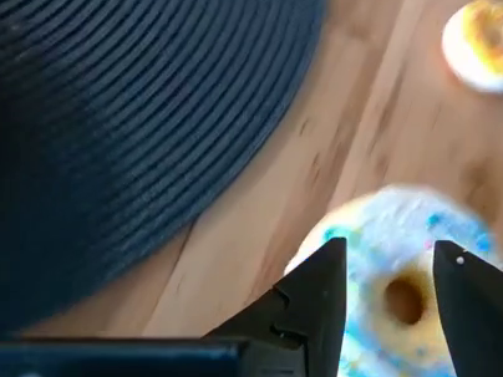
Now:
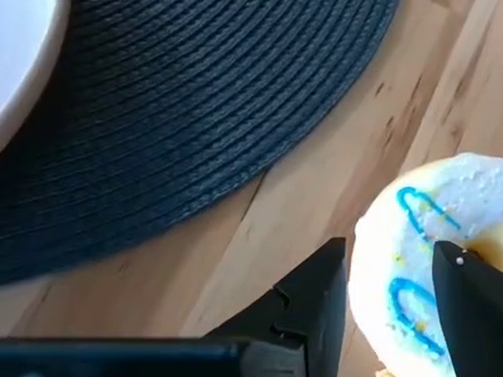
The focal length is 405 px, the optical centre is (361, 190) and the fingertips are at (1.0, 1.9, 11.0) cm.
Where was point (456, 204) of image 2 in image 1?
[379, 241]
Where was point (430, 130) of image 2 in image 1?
[356, 162]
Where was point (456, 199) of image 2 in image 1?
[379, 236]
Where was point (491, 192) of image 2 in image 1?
[411, 225]
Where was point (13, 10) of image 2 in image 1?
out of view
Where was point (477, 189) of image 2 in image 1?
[398, 224]
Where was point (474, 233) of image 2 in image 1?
[398, 267]
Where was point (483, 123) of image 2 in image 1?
[408, 152]
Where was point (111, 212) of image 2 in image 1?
[28, 283]
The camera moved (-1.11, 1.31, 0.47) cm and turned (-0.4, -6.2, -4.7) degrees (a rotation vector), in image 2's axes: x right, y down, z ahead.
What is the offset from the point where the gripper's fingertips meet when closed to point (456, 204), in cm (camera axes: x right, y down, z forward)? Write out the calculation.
Same point in image 1: (379, 241)
Lens distortion: small
Without the rotation = (379, 241) rotated by (0.4, 6.2, 4.7) degrees = (419, 242)
Parallax in y = 242 - 204 = 38 px
Pixels from centre = 242 - 190 = 52 px
Depth = (focal length × move down - pixels from centre × move ahead) / parallax = (405 × 1.31 - 52 × 0.47) / 38 = (530.55 - 24.44) / 38 = 506.11 / 38 = 13.3 cm
Right of the camera = (x - centre x) × depth / focal length = (456 - 361) × 13.3 / 405 = 3.1 cm
Down from the camera = (y - centre y) × depth / focal length = (204 - 190) × 13.3 / 405 = 0.5 cm
Offset = (right, down, depth) - fingertips = (3.1, 0.5, 13.3) - (1.0, 1.9, 11.0) = (2.1, -1.4, 2.3) cm
If I closed now, would that point be between the fingertips? no
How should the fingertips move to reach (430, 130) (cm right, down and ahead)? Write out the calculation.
Same point in image 1: (356, 162)
Lens distortion: small
Without the rotation = (356, 162) rotated by (0.4, 6.2, 4.7) degrees = (402, 161)
Parallax in y = 161 - 130 = 31 px
Pixels from centre = 161 - 190 = -29 px
Depth = (focal length × move down - pixels from centre × move ahead) / parallax = (405 × 1.31 - (-29) × 0.47) / 31 = (530.55 - (-13.63)) / 31 = 544.18 / 31 = 17.6 cm
Right of the camera = (x - centre x) × depth / focal length = (430 - 361) × 17.6 / 405 = 3.0 cm
Down from the camera = (y - centre y) × depth / focal length = (130 - 190) × 17.6 / 405 = -2.6 cm
Offset = (right, down, depth) - fingertips = (3.0, -2.6, 17.6) - (1.0, 1.9, 11.0) = (2.0, -4.5, 6.6) cm
If I closed now, would that point be between the fingertips? no
